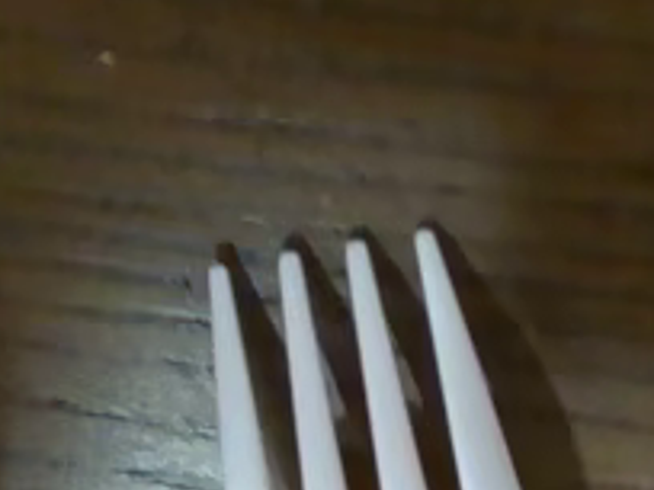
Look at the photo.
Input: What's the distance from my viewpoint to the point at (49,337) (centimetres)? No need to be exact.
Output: 8 centimetres
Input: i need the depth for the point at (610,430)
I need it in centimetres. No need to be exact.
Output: 8 centimetres
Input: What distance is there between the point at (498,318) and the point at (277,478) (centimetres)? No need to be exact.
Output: 2 centimetres
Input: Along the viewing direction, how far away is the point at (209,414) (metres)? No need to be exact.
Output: 0.08 metres
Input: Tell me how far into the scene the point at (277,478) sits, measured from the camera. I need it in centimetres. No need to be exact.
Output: 8 centimetres
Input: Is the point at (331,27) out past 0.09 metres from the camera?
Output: no
